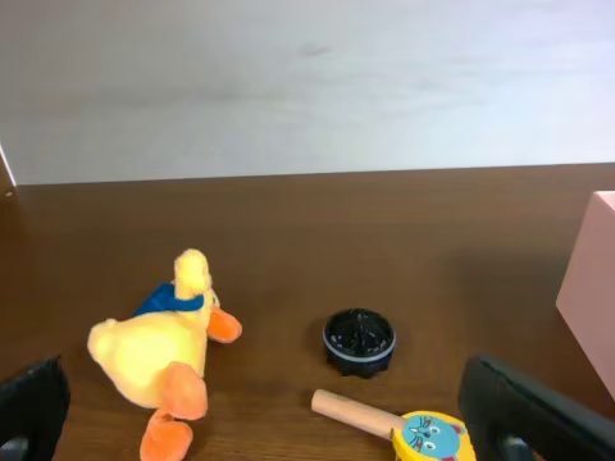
Operator: Is the wooden-handled yellow-and-blue rattle leftwards compared to the claw? True or false?
Robot: false
Operator: Determine if the end effector, advanced 20cm along its pointing direction, would still be short of the wooden handle. True or false?
Robot: false
Operator: which direction should the robot hand go, and how much, to face the wooden handle straight on
Tell me briefly.
Robot: 6.0cm right and 14.5cm down in the gripper's own frame.
Operator: In this image, is the yellow plush duck less than 39cm from the tips of the fingers? True or false?
Robot: true
Operator: Moving forward 20cm along where it's aimed, does the hand stay short of the wooden-handled yellow-and-blue rattle? True or false?
Robot: false
Operator: how far up or down should you move the gripper, in its own frame, to line up on the wooden-handled yellow-and-blue rattle? Answer in a sentence.
Robot: Jog 13.8cm down.
